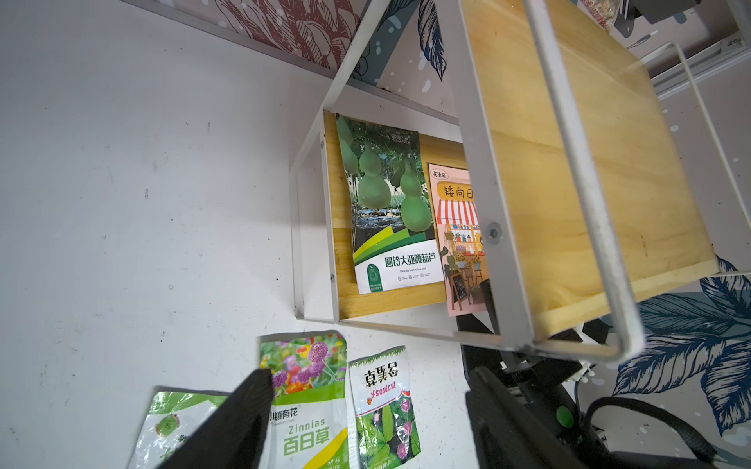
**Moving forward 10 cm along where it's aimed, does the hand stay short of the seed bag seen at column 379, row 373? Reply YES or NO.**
YES

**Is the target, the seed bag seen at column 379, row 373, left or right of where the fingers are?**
right

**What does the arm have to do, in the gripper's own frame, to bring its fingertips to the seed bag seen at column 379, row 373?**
right by 1.3 cm, then down by 28.2 cm, then forward by 20.6 cm

